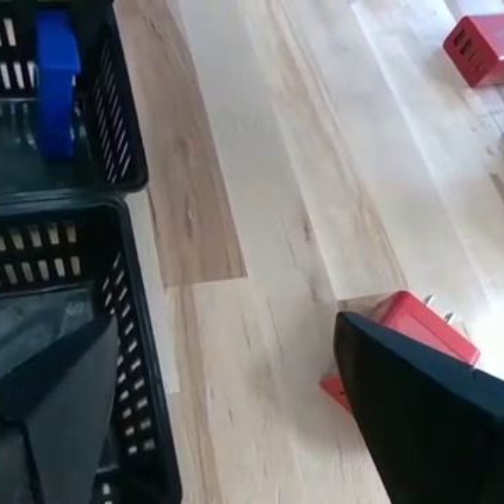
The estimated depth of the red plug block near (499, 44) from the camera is 30 cm.
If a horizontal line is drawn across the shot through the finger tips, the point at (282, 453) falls below it.
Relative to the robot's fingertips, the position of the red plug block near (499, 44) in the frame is higher.
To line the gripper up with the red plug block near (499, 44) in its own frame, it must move 8 cm up.
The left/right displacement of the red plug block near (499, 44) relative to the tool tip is 20 cm to the right.
